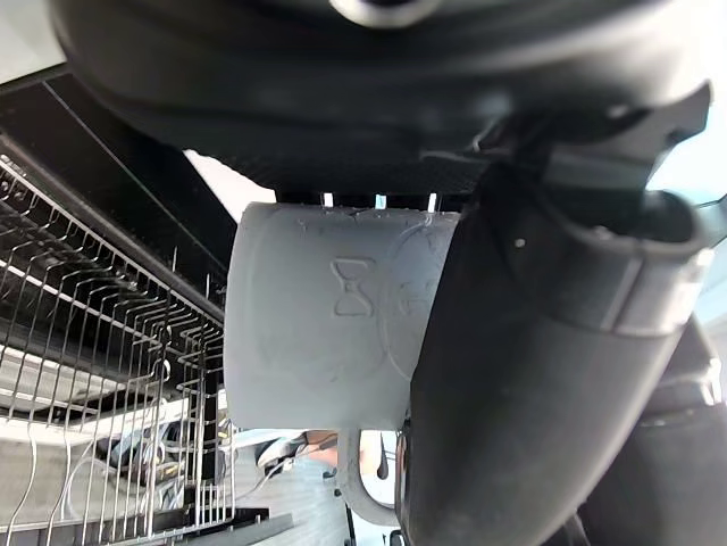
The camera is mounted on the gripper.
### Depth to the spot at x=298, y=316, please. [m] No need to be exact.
around 0.09 m

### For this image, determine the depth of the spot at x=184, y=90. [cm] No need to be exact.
around 4 cm

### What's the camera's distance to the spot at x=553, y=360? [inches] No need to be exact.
around 2 in

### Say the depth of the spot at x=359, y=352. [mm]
around 85 mm

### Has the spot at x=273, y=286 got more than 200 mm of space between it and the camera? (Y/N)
N

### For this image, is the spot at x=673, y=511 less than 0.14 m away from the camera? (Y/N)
Y

